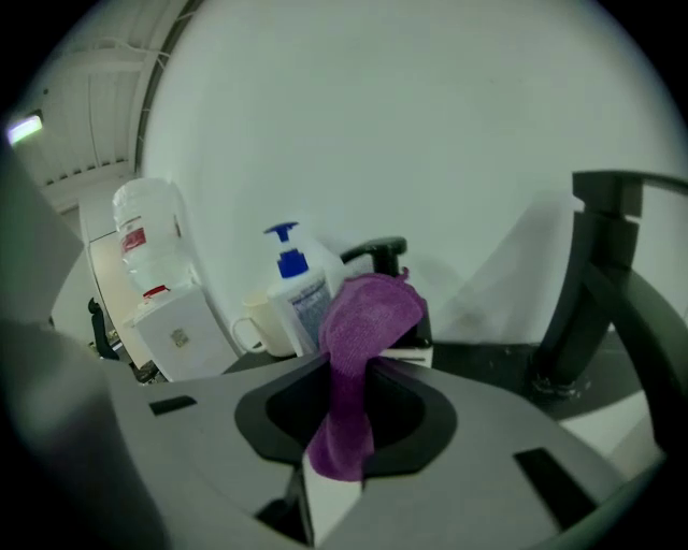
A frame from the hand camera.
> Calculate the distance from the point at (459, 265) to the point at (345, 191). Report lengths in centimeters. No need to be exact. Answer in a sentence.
The real-world distance between the point at (459, 265) and the point at (345, 191) is approximately 15 centimeters.
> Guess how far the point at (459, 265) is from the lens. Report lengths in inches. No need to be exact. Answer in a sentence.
The range from the camera to the point at (459, 265) is 6 inches.
